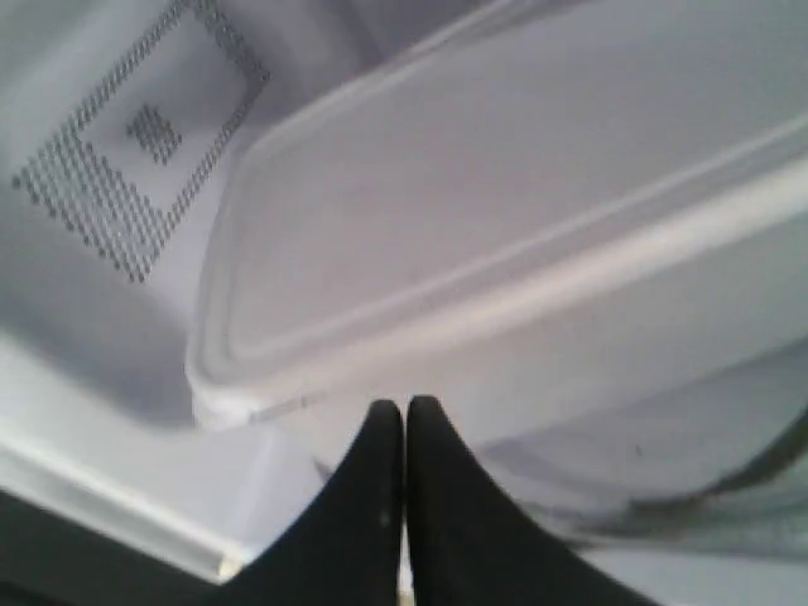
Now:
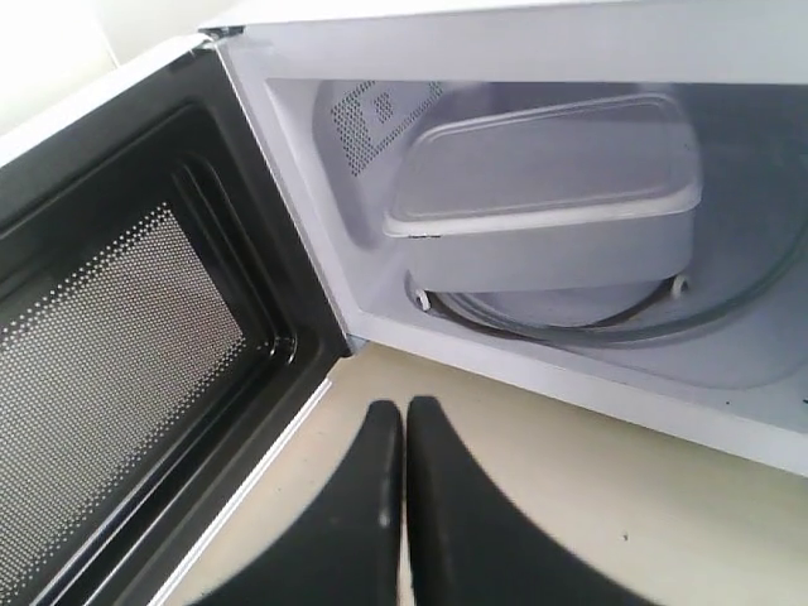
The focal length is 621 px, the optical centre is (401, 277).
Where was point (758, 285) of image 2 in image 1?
out of view
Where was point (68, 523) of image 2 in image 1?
out of view
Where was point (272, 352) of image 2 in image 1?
out of view
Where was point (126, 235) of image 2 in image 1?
out of view
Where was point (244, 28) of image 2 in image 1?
out of view
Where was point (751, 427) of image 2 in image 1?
out of view
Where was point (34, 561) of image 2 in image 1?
out of view
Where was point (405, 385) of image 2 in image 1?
out of view
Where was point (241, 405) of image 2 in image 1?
out of view
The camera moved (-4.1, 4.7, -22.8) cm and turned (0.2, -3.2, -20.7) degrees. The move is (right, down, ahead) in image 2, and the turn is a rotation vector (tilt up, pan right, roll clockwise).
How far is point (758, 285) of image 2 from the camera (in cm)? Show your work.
Match in image 1: out of view, so can't triangulate
Depth ≈ 36.4 cm
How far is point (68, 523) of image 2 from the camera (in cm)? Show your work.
Match in image 1: out of view, so can't triangulate
Depth ≈ 31.6 cm
